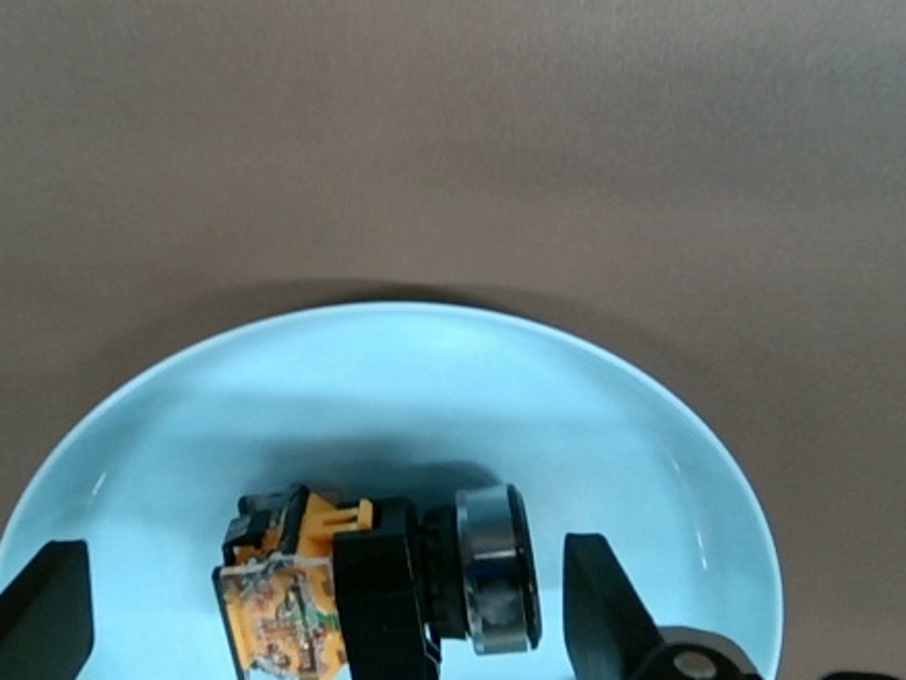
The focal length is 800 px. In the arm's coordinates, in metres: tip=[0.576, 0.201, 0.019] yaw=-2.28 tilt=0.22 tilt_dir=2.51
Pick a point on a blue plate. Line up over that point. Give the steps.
Blue plate: at (356, 397)
Going straight down, the gripper lands at: (333, 538)
Gap right in the image ≈ 0.005 m
Gap up in the image ≈ 0.022 m
Image right, in the arm's axes = (cos(yaw), sin(yaw)) = (cos(-2.28), sin(-2.28)) = (-0.651, -0.759)
Image up, in the arm's axes = (-sin(yaw), cos(yaw)) = (0.759, -0.651)
Move = gap right · image right + gap up · image up = 0.005 · (-0.651, -0.759) + 0.022 · (0.759, -0.651) = (0.013, -0.018) m
Goal = tip + move = (0.576, 0.201) + (0.013, -0.018) = (0.589, 0.183) m
Length of the move = √(0.013² + (-0.018)²) = 0.022 m
Lined up already (within 0.02 m)? 0.022 ≥ 0.02, so no
